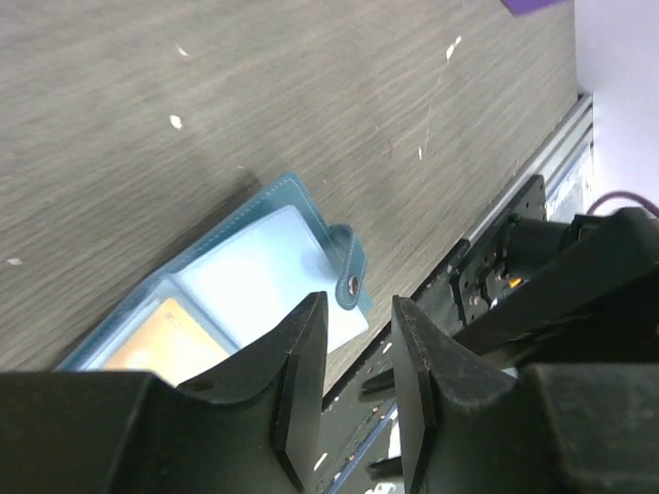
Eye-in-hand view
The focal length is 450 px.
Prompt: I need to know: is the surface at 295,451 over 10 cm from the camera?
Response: no

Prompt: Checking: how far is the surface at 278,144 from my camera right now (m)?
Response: 0.236 m or so.

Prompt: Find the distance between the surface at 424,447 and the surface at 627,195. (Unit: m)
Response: About 0.723 m, straight-line.

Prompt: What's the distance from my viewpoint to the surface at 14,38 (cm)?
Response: The surface at 14,38 sits about 15.5 cm away.

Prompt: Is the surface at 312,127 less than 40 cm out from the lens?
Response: yes

